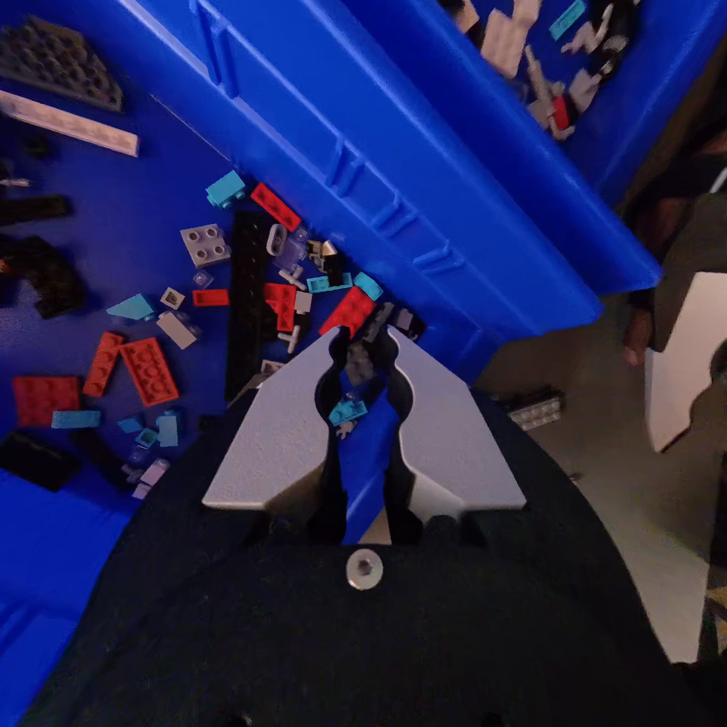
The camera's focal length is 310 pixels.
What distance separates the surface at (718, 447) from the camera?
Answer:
283 mm
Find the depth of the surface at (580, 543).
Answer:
57 mm
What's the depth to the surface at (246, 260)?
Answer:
153 mm
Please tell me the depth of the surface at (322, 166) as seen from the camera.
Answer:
110 mm
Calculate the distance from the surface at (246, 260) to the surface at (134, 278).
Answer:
53 mm
